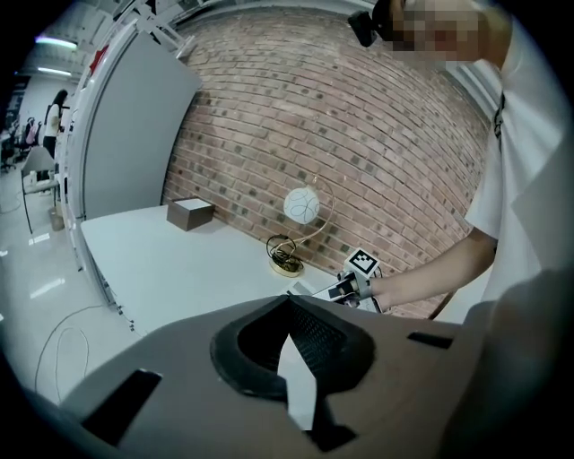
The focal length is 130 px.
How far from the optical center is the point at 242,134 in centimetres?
59.7

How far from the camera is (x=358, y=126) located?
51.7 cm

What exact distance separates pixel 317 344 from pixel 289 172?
0.652 m

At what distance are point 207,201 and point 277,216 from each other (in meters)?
0.429

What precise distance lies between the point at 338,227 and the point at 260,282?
45.1 centimetres

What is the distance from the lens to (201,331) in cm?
5.1

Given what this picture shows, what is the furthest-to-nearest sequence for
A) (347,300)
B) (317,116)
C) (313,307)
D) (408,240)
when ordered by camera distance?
(408,240), (317,116), (347,300), (313,307)

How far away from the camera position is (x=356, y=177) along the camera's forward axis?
58.4cm

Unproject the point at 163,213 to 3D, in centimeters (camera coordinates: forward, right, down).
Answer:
(50.3, -59.0, -7.5)

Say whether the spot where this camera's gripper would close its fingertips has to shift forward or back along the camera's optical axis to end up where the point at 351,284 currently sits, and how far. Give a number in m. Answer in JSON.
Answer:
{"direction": "forward", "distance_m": 0.147}

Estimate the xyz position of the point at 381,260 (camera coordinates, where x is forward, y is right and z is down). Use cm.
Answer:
(66.8, 52.4, 17.4)

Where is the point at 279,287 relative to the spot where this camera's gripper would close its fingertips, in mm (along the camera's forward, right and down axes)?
(364, -42, 159)

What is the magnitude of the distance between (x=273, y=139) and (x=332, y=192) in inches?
15.13

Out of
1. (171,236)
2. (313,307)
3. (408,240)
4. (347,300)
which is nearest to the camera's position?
(313,307)

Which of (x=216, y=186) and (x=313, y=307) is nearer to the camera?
(x=313, y=307)

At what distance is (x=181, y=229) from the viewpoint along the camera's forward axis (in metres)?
0.483

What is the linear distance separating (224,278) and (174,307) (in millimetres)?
174

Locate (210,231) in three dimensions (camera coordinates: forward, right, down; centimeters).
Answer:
(58.4, -36.8, 1.0)

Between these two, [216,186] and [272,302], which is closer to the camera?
[272,302]

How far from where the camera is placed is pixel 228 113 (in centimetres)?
57.1

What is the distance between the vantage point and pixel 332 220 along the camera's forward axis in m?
0.654

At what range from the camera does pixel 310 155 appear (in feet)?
1.927

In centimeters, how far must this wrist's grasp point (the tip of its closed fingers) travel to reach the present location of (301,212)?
36.1

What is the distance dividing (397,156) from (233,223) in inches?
37.02

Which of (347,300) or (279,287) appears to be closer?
(347,300)

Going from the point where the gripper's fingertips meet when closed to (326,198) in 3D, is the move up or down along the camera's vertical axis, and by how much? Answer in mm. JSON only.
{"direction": "up", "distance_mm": 204}

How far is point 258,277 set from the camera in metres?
0.473
